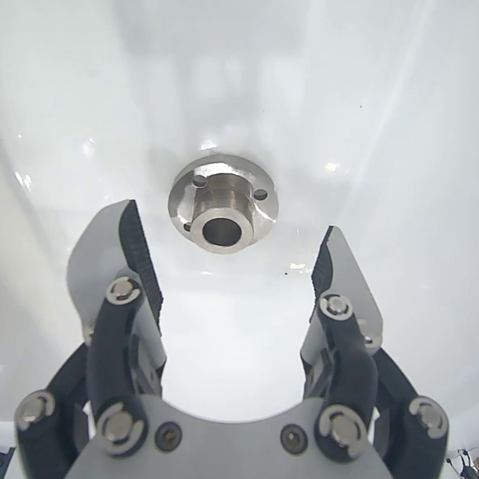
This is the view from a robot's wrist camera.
estimated width of the metal flanged bushing at pixel (222, 202) = 5.3 centimetres.
sensor-to-metal flanged bushing at pixel (222, 202) distance = 13.3 centimetres.
